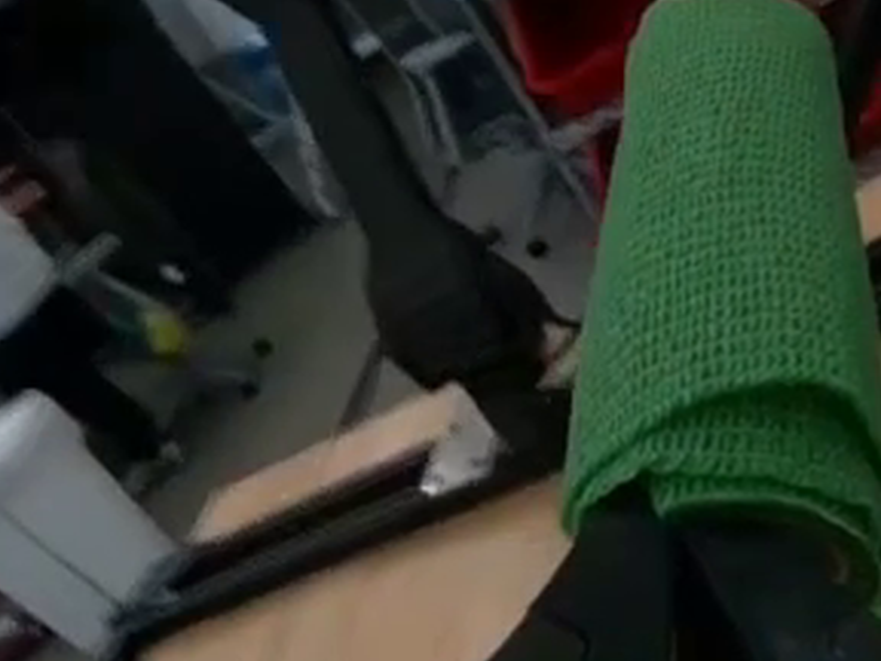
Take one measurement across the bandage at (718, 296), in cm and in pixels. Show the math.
Actual size: about 3.4 cm
Edge pixels: (591, 287), (875, 309)
Size in pixels = sqrt((875 - 591)^2 + (309 - 287)^2) = 285 px
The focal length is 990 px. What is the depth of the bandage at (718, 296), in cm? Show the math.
Depth = focal length * actual size / size in pixels = 990 * 3.4 / 285 = 11.8 cm
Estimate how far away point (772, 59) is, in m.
0.139
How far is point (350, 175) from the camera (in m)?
0.570
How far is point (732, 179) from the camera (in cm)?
12.3
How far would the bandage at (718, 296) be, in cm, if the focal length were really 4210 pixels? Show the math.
Depth = focal length * actual size / size in pixels = 4210 * 3.4 / 285 = 50.2 cm
